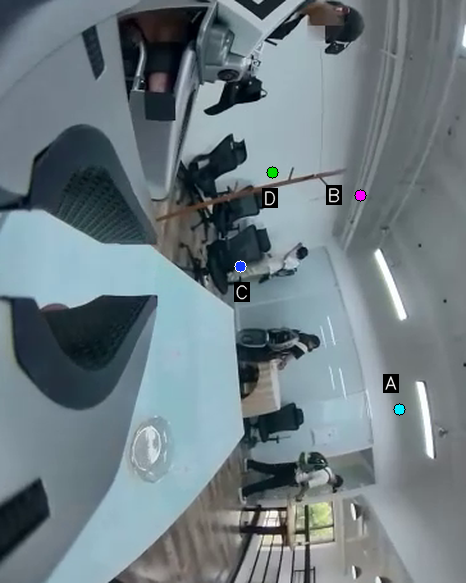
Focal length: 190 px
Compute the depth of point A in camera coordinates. 2.69 m.
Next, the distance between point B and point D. 1.53 m.
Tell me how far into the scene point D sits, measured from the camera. 2.57 m.
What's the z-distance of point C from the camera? 2.45 m.
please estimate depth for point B 2.53 m.
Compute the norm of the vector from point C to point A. 4.06 m.
